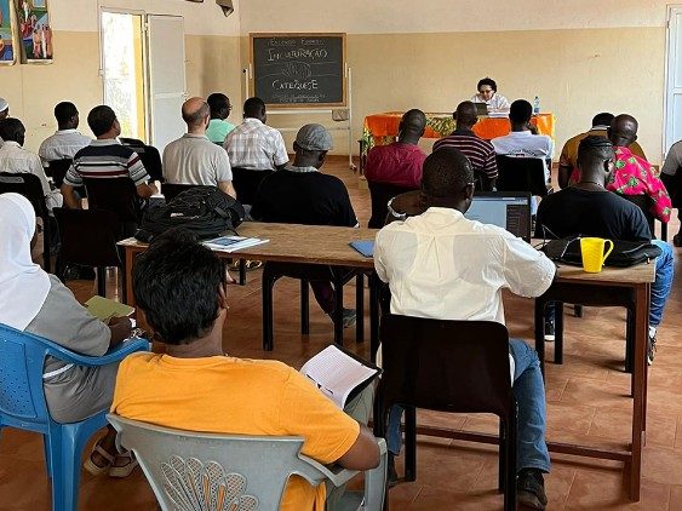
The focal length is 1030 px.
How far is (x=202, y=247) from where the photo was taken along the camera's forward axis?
85.6 inches

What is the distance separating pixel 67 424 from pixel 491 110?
8.19m

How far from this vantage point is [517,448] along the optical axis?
322 cm

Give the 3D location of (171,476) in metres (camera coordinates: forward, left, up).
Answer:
(2.08, 0.34, -0.45)

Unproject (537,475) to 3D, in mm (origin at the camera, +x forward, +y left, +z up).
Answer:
(3240, -616, -690)

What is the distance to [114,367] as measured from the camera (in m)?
3.19

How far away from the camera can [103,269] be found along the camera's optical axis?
18.5 ft

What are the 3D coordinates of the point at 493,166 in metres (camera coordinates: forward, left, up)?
(6.39, -0.94, 0.55)

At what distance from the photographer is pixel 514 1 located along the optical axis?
41.7ft

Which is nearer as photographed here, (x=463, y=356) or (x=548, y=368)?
(x=463, y=356)

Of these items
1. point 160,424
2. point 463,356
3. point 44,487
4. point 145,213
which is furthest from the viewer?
point 145,213

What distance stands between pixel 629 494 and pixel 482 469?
1.64 ft

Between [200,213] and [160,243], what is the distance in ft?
6.52

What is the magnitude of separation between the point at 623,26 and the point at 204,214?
30.9 feet

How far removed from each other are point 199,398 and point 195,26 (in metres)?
11.5

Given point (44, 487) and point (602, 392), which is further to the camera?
point (602, 392)

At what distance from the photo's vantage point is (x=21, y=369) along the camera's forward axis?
116 inches

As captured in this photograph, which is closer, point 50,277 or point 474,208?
point 50,277

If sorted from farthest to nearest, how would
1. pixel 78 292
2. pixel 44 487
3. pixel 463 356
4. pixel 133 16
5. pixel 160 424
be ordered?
1. pixel 133 16
2. pixel 78 292
3. pixel 44 487
4. pixel 463 356
5. pixel 160 424

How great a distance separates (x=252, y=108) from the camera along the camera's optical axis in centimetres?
722

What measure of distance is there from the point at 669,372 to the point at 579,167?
103 centimetres

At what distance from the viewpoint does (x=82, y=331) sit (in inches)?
120

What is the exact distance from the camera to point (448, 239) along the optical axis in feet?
9.54
